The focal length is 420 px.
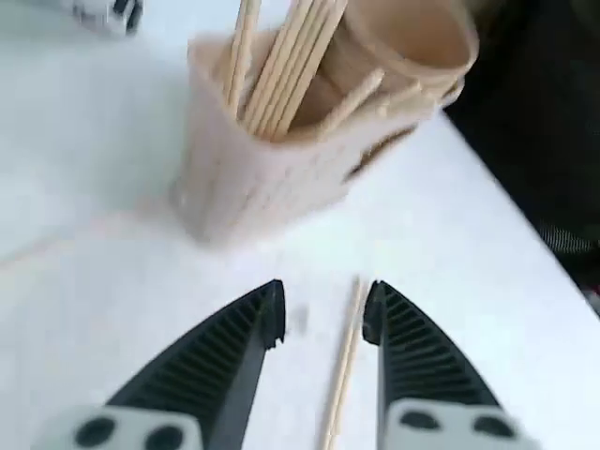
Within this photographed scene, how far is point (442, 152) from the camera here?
17.78 inches

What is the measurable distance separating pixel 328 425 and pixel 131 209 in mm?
211

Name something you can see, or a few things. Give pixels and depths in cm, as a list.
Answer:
- chopstick [343, 370]: 31.8 cm

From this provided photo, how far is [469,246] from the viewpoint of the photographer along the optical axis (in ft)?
1.344

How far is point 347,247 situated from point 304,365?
0.345 ft

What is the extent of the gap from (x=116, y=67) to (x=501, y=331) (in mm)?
410

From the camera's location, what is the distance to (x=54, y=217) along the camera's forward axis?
0.963ft

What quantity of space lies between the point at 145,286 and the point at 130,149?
113mm

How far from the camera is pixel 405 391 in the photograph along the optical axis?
8.5 centimetres

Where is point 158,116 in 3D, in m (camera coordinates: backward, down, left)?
(-0.356, -0.091, 0.126)

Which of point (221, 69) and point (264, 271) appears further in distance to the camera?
point (264, 271)

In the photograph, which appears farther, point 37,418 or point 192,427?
point 37,418

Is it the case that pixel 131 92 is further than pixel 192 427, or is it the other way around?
pixel 131 92

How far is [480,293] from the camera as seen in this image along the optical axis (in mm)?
391

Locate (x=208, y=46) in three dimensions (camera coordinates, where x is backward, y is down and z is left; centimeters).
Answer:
(-21.1, -8.9, 5.0)

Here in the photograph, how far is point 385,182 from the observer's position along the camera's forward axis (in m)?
0.407

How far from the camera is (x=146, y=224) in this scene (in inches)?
12.32

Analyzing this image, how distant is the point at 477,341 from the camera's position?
1.211 ft
